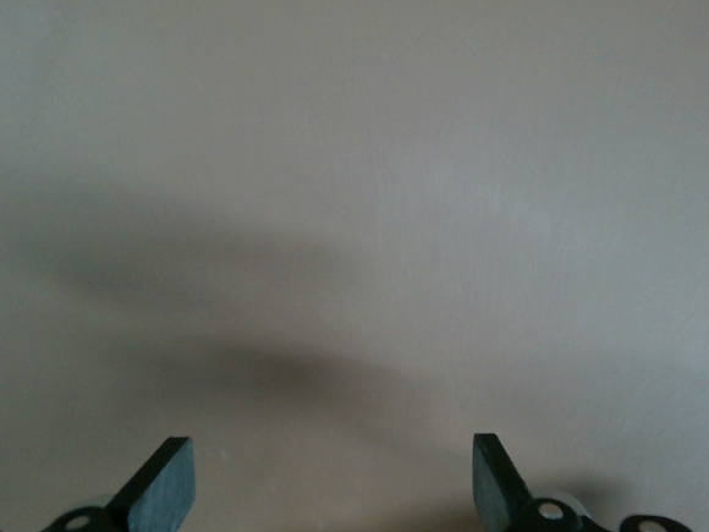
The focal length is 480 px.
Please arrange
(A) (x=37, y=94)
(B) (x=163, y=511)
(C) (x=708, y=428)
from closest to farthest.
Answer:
(B) (x=163, y=511)
(A) (x=37, y=94)
(C) (x=708, y=428)

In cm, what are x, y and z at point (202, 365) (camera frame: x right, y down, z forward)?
(-7.7, 5.0, 24.1)

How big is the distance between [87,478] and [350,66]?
24.6cm

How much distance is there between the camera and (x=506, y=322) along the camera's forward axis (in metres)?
0.246

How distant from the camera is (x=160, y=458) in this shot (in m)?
0.135

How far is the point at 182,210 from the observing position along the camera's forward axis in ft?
0.764

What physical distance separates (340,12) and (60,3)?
129mm

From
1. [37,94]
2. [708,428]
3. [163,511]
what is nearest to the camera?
[163,511]

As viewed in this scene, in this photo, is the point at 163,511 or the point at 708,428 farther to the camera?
the point at 708,428

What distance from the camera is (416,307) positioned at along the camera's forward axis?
0.798 feet

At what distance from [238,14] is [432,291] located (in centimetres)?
16.4

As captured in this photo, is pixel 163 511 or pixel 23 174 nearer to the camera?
pixel 163 511

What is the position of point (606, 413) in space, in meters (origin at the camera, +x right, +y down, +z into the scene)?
(0.138, 0.081, 0.254)

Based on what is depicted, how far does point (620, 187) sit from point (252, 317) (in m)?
0.201

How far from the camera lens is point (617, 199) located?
0.797 feet

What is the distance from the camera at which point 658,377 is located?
0.832ft

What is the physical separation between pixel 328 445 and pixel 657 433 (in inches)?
7.17

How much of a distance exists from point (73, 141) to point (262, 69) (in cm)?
9.6

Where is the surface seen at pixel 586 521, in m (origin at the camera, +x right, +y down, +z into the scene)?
(0.053, 0.058, 0.105)

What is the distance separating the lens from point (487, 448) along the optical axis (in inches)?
5.37

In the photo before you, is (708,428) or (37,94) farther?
(708,428)

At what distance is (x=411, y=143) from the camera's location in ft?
0.771

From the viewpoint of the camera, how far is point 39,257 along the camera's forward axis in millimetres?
232
